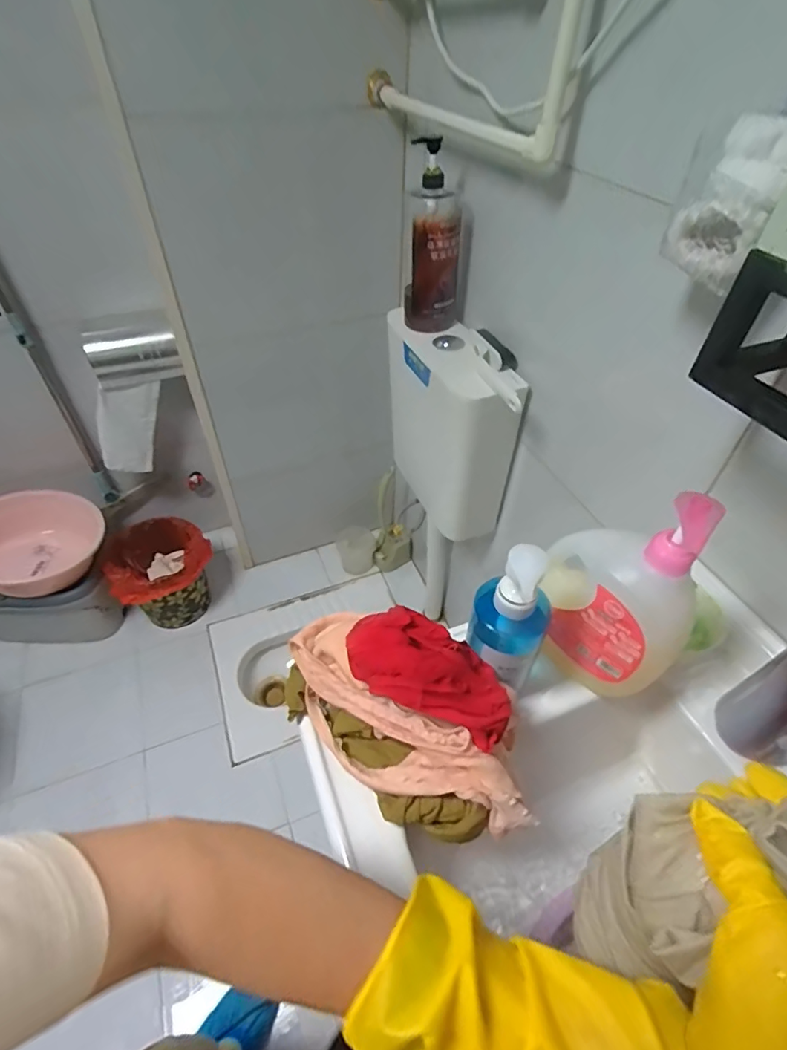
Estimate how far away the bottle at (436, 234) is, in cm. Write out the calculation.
Edge pixels: (438, 136), (429, 332)
Actual size ≈ 34.5 cm
Size in the image = √((438 − 429)² + (332 − 136)²) = 196 px
Focal length ≈ 500 px
Depth = focal length × actual size / size in the image = 500 × 34.5 / 196 = 88.0 cm
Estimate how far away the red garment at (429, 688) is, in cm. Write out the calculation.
Edge pixels: (349, 631), (510, 716)
Actual size ≈ 15.6 cm
Size in the image = √((510 − 349)² + (716 − 631)²) = 182 px
Depth = focal length × actual size / size in the image = 500 × 15.6 / 182 = 42.9 cm
